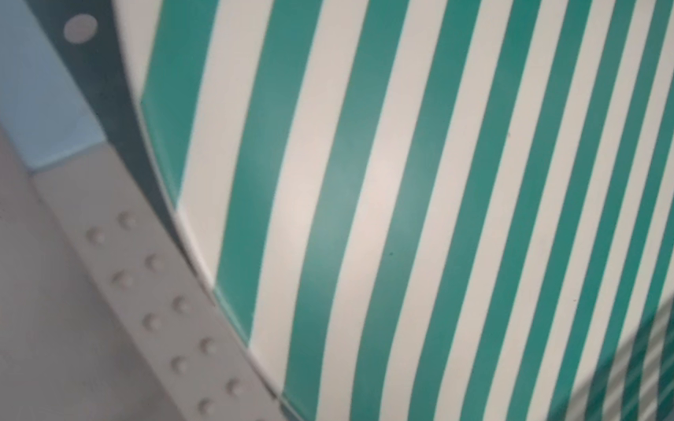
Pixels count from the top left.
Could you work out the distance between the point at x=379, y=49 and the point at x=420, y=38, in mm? ~13 millimetres.
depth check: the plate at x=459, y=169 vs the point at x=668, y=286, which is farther The point at x=668, y=286.
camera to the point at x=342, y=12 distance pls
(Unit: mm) ~121 millimetres.
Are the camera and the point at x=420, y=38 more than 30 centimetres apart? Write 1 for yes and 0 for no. 0
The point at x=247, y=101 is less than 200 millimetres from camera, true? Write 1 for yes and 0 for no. 1
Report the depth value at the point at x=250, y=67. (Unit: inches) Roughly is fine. ~4 inches.
